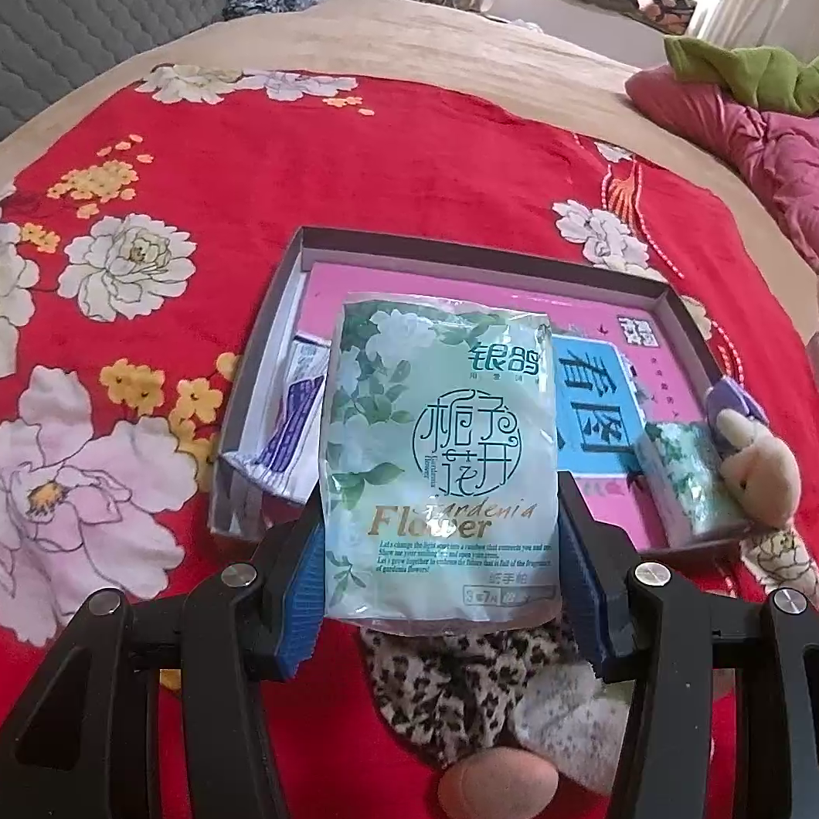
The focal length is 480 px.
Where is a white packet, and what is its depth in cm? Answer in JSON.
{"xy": [440, 420], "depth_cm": 10.6}
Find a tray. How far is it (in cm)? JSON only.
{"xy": [637, 315], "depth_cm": 37.7}
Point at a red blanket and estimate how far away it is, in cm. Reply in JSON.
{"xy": [74, 490], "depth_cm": 16.5}
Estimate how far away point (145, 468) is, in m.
0.198
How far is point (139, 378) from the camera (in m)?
0.222
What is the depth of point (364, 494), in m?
0.100
